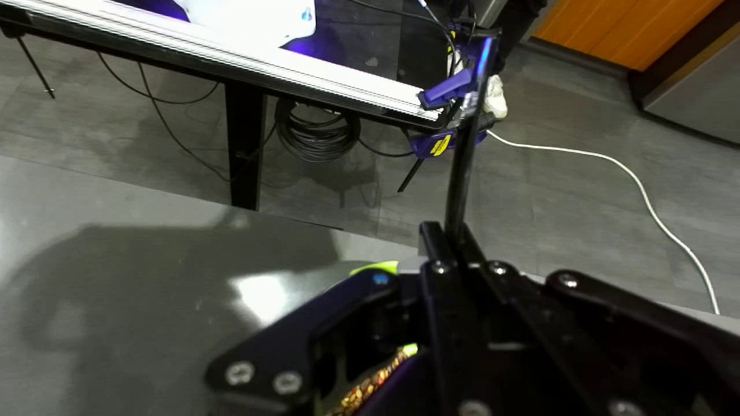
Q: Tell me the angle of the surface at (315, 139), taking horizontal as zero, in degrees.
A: 19
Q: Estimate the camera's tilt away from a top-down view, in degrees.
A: 31
